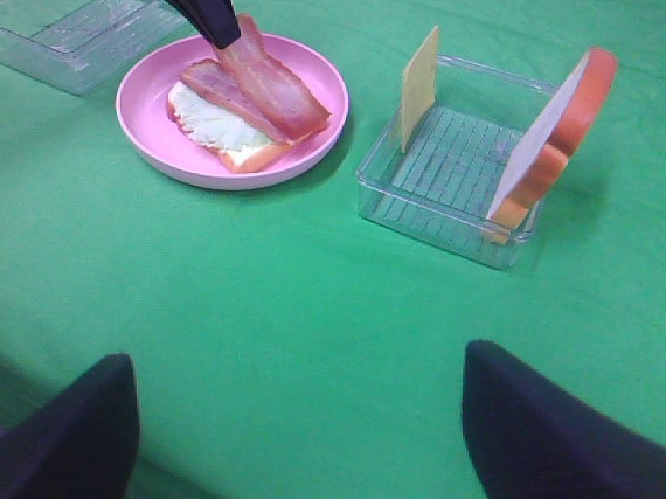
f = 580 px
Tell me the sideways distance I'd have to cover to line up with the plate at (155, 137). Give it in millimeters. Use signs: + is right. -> -112
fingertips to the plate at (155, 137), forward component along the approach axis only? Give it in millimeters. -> 414
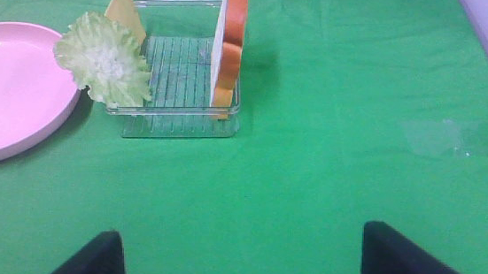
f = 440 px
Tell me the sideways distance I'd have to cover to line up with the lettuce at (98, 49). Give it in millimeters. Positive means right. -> -132
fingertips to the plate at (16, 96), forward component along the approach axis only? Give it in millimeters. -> 369
